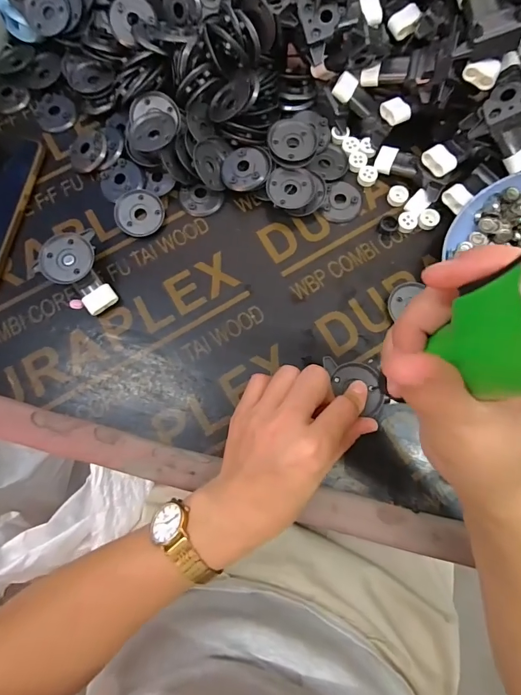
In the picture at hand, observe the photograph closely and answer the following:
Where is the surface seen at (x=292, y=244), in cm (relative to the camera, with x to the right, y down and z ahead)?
(2.8, -9.4, 34.9)

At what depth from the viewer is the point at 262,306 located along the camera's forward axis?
13.22 inches

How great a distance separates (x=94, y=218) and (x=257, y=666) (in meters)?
0.42

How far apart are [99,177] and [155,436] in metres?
0.24

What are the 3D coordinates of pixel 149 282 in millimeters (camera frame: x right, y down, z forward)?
(-98, -57, 340)

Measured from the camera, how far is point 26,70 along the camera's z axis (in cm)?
37.5

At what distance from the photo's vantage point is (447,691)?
18.03 inches

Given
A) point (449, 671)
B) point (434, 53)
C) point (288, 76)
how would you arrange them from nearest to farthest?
point (434, 53)
point (288, 76)
point (449, 671)

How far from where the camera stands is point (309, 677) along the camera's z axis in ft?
1.13

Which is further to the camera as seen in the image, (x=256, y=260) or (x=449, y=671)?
(x=449, y=671)

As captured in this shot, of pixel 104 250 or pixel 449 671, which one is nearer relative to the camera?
pixel 104 250

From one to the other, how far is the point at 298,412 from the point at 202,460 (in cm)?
10.0

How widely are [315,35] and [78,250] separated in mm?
261

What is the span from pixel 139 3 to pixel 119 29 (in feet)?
0.10

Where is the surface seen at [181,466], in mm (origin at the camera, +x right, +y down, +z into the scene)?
(-61, 90, 303)

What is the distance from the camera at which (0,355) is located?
0.33 m

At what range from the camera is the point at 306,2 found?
12.23 inches

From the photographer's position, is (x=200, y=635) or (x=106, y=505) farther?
(x=106, y=505)

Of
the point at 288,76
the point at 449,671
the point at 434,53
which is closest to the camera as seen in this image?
the point at 434,53

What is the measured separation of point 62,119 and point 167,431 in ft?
1.04

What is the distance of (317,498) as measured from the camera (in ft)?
0.98

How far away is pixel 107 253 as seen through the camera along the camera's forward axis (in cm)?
34.2

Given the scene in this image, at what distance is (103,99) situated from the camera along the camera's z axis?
36.8cm
